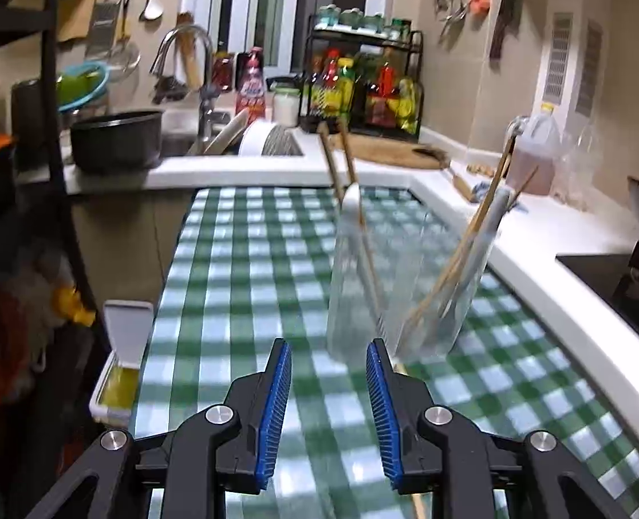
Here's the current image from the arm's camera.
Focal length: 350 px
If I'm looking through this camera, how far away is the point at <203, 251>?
510 mm
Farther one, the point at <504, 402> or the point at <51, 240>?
the point at <51, 240>
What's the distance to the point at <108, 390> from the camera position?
758 mm
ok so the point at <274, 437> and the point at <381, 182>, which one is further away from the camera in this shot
the point at <381, 182>
